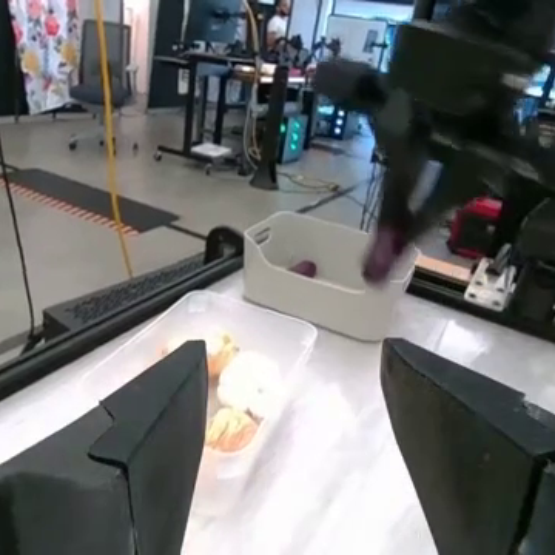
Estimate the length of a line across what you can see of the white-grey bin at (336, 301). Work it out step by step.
Actual span ≈ 18.2 cm
Edge pixels: (245, 249), (399, 297)
Apparent span = √((399 − 245)² + (297 − 249)²) = 161 px
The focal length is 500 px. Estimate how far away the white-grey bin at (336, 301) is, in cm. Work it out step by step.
Depth = focal length × actual span / apparent span = 500 × 18.2 / 161 = 56.5 cm
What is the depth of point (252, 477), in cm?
36.7
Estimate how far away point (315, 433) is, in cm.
41.8
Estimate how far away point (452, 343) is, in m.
0.59
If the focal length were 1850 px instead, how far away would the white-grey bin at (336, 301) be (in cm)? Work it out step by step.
Depth = focal length × actual span / apparent span = 1850 × 18.2 / 161 = 209.1 cm
